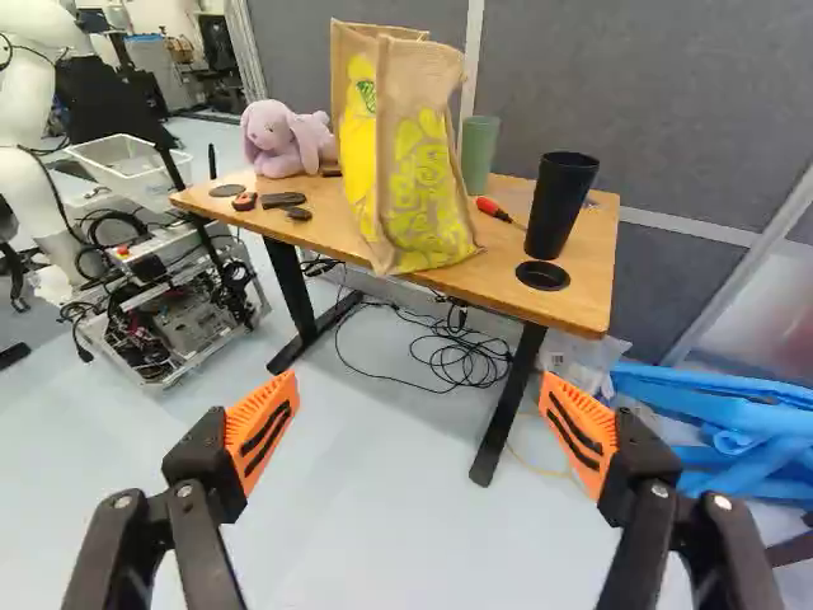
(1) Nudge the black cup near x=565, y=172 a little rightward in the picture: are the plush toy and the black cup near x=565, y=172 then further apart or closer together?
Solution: further apart
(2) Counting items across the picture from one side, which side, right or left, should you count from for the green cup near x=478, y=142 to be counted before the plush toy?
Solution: right
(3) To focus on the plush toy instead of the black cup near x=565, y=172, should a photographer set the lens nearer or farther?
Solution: farther
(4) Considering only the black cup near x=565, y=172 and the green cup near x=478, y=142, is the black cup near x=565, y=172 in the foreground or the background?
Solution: the foreground
